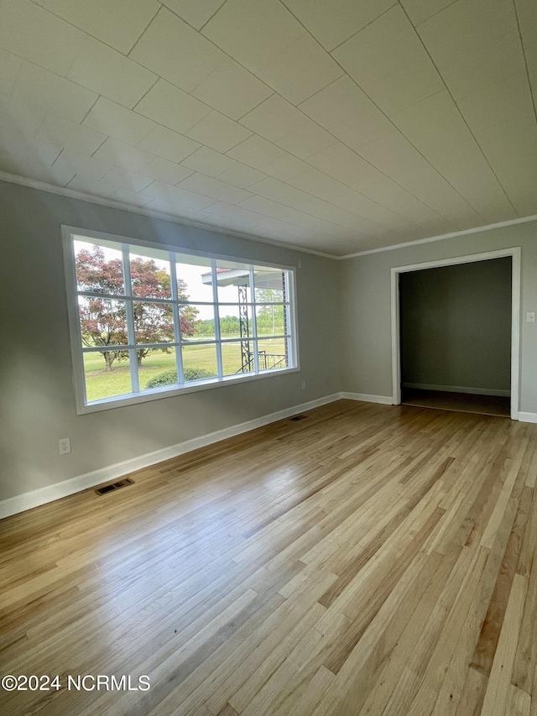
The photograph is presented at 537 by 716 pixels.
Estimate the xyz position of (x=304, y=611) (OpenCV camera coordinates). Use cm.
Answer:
(17, 119, 148)

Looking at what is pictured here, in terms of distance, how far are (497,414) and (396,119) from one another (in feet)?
13.8

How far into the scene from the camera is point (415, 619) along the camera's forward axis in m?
1.42

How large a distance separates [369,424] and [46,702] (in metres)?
3.86

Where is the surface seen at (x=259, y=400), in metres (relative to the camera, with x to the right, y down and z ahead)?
(-0.12, 0.60, 4.43)

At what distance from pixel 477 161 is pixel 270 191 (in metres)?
1.66

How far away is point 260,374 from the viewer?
4.41 m

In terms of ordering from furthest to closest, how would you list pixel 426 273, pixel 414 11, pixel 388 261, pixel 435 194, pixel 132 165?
pixel 426 273, pixel 388 261, pixel 435 194, pixel 132 165, pixel 414 11

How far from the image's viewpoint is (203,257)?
12.2ft

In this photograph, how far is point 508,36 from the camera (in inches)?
54.7

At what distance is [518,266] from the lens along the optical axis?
404cm

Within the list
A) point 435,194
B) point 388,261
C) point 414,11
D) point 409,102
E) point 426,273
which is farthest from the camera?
point 426,273

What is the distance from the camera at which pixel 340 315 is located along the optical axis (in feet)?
19.3

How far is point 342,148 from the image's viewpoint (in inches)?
86.9

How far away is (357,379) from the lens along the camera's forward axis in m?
5.79

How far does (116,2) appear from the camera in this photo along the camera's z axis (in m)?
1.17

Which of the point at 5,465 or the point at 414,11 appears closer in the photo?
the point at 414,11

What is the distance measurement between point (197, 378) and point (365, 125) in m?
2.96

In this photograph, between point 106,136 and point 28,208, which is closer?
point 106,136

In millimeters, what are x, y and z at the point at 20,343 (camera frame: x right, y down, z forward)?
(-1961, -113, 2502)

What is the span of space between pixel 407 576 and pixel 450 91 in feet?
8.51

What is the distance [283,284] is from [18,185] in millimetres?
3320

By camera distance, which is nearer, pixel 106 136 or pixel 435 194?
pixel 106 136
